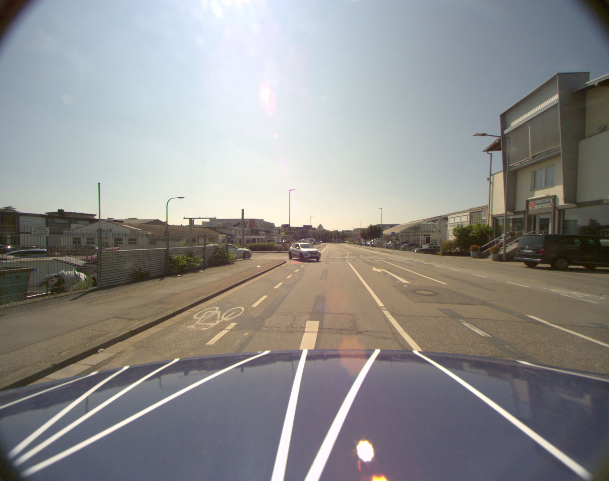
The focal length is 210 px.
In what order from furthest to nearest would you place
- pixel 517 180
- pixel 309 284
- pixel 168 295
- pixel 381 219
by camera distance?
pixel 381 219 → pixel 517 180 → pixel 309 284 → pixel 168 295

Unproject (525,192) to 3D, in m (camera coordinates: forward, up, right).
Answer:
(18.30, 4.30, 18.79)

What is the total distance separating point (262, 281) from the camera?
937cm

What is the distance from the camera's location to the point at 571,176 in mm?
14507

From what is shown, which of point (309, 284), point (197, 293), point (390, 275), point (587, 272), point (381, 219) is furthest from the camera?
point (381, 219)

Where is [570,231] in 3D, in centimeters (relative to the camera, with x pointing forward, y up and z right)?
(1538, 82, 1907)

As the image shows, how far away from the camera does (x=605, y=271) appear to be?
11.1 m

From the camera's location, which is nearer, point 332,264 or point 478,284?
point 478,284

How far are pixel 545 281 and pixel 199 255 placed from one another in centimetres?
1657

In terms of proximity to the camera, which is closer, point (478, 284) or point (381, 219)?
point (478, 284)

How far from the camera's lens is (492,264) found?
16306mm

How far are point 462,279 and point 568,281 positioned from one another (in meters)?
4.52

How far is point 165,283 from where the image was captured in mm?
7617

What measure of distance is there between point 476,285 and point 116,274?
13.1 meters

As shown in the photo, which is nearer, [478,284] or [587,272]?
[478,284]

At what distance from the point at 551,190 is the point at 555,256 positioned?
8440mm

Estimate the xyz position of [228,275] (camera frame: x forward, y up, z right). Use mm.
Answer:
(9933, -1500, -3603)

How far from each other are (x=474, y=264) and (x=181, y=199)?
88.4ft

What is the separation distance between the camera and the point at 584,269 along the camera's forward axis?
11.2 meters

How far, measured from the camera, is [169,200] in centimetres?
2004

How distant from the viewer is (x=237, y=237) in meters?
71.8

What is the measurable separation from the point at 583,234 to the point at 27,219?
272ft

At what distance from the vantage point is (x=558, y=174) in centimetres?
1566
